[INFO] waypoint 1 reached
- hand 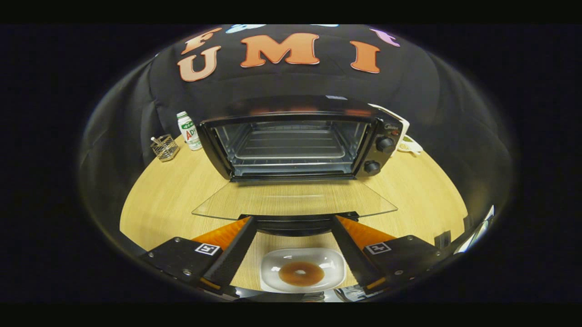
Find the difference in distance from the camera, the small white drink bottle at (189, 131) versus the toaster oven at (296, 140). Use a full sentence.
The depth of the small white drink bottle at (189, 131) minus the depth of the toaster oven at (296, 140) comes out to 6.5 cm.

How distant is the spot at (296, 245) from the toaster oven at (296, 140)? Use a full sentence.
As the crow flies, the toaster oven at (296, 140) to the spot at (296, 245) is 28.6 cm.

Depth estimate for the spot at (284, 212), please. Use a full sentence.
Relative to the camera, the spot at (284, 212) sits at a depth of 29.8 cm.

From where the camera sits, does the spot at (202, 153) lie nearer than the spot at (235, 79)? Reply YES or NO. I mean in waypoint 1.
YES

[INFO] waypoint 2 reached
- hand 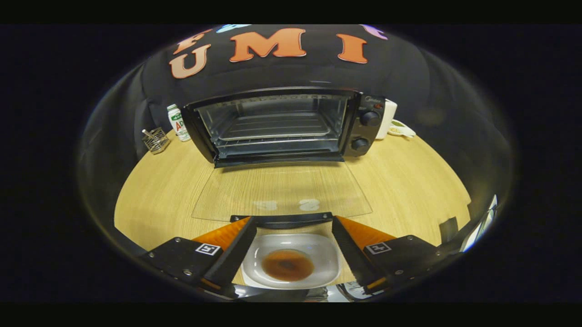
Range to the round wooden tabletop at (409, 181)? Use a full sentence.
Looking through the camera, the round wooden tabletop at (409, 181) is about 29.1 cm away.

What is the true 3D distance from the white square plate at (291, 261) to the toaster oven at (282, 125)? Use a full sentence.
A string stretched from the white square plate at (291, 261) to the toaster oven at (282, 125) would measure 32.5 cm.

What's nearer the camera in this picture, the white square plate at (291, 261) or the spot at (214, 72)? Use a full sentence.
Of the white square plate at (291, 261) and the spot at (214, 72), nearest the camera position is the white square plate at (291, 261).

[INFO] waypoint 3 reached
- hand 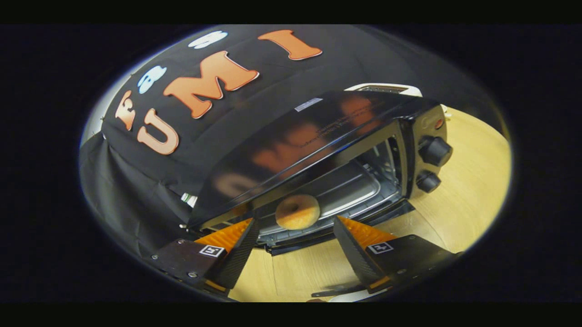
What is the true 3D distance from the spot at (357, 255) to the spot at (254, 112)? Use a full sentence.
Between the spot at (357, 255) and the spot at (254, 112), the distance is 68.7 cm.

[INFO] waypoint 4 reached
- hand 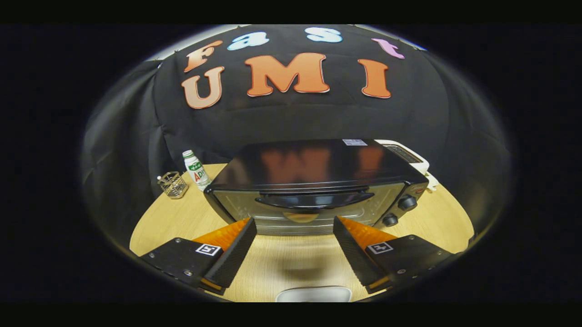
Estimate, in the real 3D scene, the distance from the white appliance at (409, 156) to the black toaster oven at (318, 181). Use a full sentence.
The distance from the white appliance at (409, 156) to the black toaster oven at (318, 181) is 38.6 cm.

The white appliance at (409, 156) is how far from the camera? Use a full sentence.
The scene depth at the white appliance at (409, 156) is 37.5 cm.

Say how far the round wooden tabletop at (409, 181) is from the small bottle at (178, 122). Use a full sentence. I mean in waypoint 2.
The round wooden tabletop at (409, 181) and the small bottle at (178, 122) sit about 78.9 cm from each other.

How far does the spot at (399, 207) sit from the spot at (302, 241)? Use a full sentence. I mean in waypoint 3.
The distance separating the spot at (302, 241) and the spot at (399, 207) is roughly 18.4 cm.

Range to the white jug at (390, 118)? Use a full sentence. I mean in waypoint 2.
The depth of the white jug at (390, 118) is 34.6 cm.

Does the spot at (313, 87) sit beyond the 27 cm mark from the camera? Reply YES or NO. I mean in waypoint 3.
YES

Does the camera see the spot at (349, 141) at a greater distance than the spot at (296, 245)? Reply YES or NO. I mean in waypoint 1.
YES

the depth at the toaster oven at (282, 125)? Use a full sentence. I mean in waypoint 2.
The photo places the toaster oven at (282, 125) at a depth of 34.6 cm.

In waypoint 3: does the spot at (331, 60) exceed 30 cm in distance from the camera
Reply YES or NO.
YES

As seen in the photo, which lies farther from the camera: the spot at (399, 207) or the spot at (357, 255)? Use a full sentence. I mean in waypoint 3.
As for the spot at (399, 207) and the spot at (357, 255), the farther away is the spot at (399, 207).

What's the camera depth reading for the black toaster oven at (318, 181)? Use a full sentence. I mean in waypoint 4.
The range from the camera to the black toaster oven at (318, 181) is 20.5 cm.

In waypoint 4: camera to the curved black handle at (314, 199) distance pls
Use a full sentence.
Along the camera's viewing axis, the curved black handle at (314, 199) is 18.9 cm out.

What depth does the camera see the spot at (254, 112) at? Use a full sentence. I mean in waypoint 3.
The camera sees the spot at (254, 112) at a depth of 61.4 cm.

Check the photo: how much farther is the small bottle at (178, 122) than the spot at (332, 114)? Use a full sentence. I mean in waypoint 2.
The camera's distance to the small bottle at (178, 122) is greater than its distance to the spot at (332, 114) by 11.2 cm.

